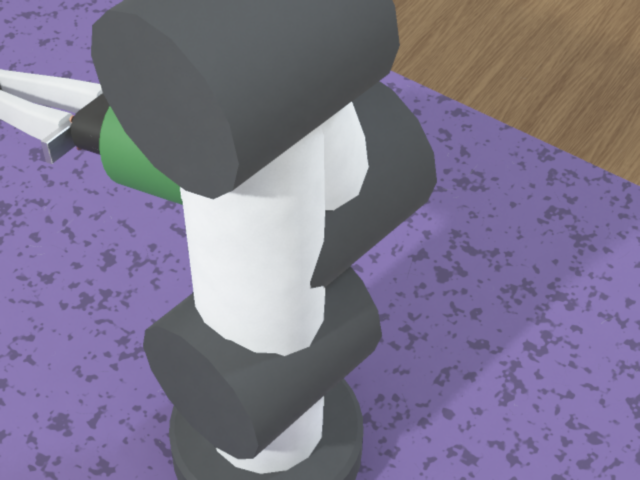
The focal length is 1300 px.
The distance from the camera to pixel 194,388 is 77.6 cm.
From where the picture was taken, pixel 340,371 is about 78.7 cm away.
Along the camera's viewing axis, pixel 181,404 is 80.8 cm out.
Looking through the camera, pixel 119,171 is about 80.6 cm away.
The camera is separated from pixel 151,467 by 89.2 cm.
